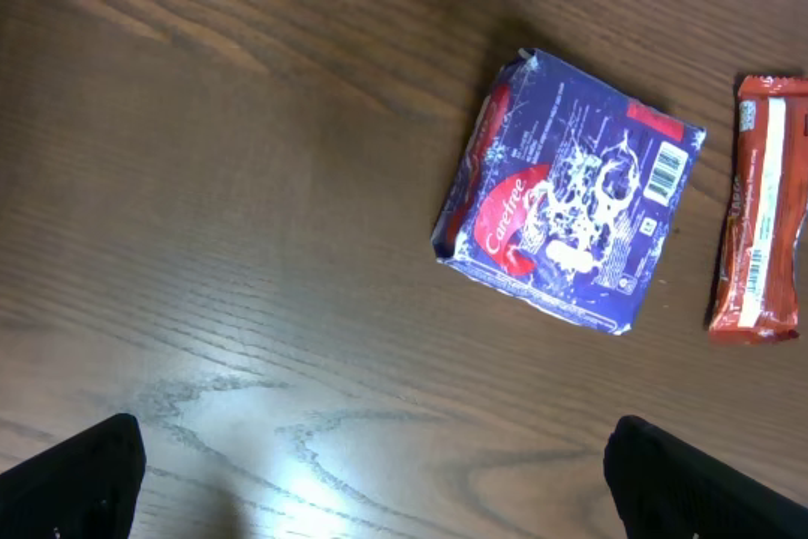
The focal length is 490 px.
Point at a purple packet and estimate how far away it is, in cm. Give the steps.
Pixel: (554, 223)
Endpoints: (523, 300), (609, 87)
Size in the image = √((609 - 523)² + (300 - 87)²) = 230 px
Physical size ≈ 12.5 cm
Distance = focal length · physical size / size in the image = 490 · 12.5 / 230 = 26.6 cm
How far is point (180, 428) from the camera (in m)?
0.308
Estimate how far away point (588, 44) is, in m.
0.314
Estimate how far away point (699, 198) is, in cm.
33.5
